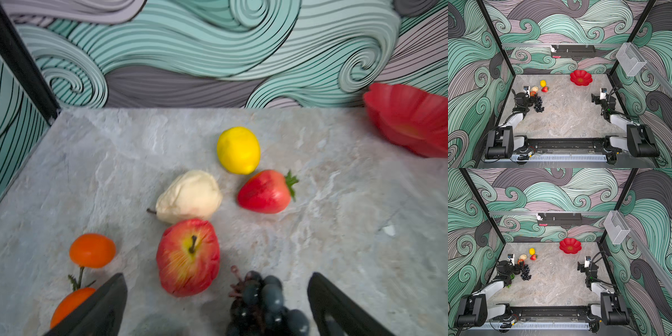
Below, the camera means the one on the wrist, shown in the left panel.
Under 10 inches from my fingertips to the strawberry at (x=264, y=192)? Answer yes or no.

Yes.

In which lateral direction, left or right, does the lemon at (x=238, y=151) sit relative to the gripper?

Right.

how much distance between gripper fingers and the red apple at (x=187, y=258)
(in inches)

3.3 inches.

